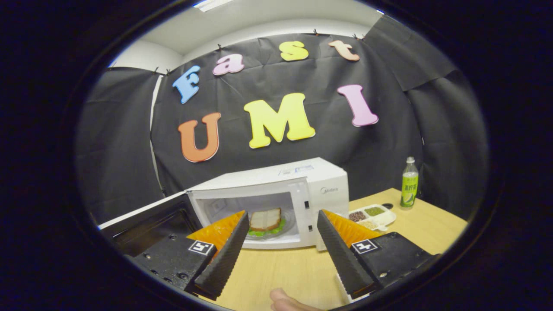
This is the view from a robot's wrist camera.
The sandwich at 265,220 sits 433 millimeters from the camera.
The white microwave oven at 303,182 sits 292 millimeters from the camera.
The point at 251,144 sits 725 millimeters from the camera.
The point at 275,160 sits 717 millimeters from the camera.
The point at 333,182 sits 259 millimeters from the camera.
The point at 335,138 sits 669 millimeters from the camera.
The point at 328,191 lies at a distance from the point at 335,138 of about 489 millimeters.
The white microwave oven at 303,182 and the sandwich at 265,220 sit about 252 millimeters from each other.
